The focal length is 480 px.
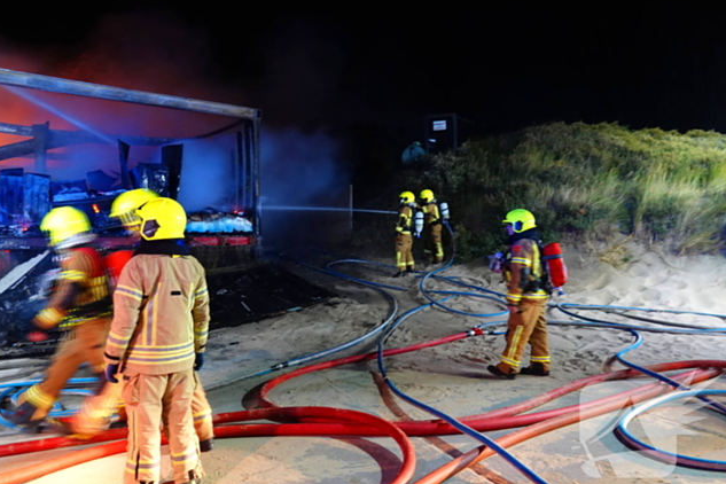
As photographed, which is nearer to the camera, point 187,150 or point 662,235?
point 662,235

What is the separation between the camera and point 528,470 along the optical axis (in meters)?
2.57

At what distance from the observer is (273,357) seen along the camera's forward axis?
205 inches

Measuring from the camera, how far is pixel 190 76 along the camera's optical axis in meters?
19.3

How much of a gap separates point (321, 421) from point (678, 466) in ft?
7.25

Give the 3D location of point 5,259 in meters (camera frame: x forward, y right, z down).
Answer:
(6.98, -5.26, 0.26)

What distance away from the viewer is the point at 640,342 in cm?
524

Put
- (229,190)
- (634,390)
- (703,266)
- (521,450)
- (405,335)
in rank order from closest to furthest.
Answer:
(521,450)
(634,390)
(405,335)
(703,266)
(229,190)

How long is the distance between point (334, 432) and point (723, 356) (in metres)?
4.30

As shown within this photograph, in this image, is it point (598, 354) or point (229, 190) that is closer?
point (598, 354)

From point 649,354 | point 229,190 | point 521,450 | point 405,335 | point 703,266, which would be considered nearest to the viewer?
point 521,450

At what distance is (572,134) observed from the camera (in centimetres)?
1456

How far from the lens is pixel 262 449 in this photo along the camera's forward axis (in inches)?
124

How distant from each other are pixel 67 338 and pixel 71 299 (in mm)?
288

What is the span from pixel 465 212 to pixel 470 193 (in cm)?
68

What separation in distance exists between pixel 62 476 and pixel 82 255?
150 cm

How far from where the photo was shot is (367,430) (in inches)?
125

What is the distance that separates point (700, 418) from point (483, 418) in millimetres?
1586

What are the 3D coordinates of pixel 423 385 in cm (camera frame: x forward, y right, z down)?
(428, 54, 129)

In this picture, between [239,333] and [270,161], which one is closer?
[239,333]

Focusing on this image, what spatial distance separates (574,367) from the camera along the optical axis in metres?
4.75

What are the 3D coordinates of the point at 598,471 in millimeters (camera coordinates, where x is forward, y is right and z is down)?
(2780, 1357, 1328)

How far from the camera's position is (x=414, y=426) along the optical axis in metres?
3.21
